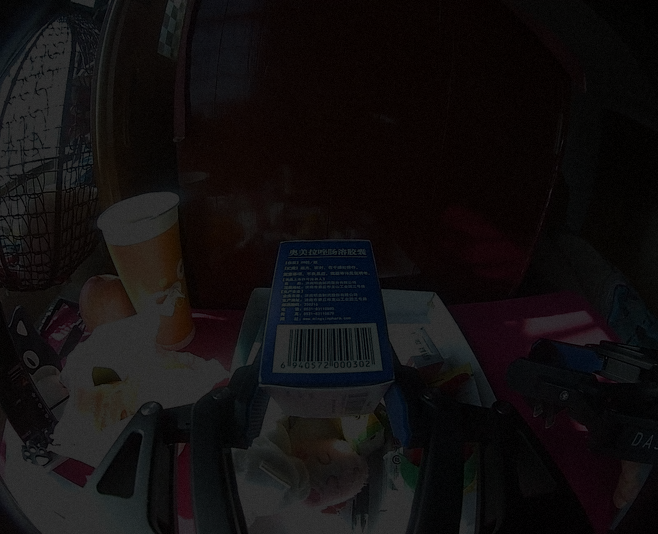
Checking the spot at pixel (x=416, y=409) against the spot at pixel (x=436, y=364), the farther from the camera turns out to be the spot at pixel (x=436, y=364).
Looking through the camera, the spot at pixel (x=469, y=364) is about 22.1 cm away.
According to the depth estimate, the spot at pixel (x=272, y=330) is 9.7 cm from the camera.
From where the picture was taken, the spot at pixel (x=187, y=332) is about 26.3 cm away.
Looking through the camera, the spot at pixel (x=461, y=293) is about 37.6 cm away.
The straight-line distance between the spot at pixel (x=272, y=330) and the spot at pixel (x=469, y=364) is 22.2 cm.
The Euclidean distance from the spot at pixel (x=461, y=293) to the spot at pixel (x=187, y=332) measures 40.5 cm.
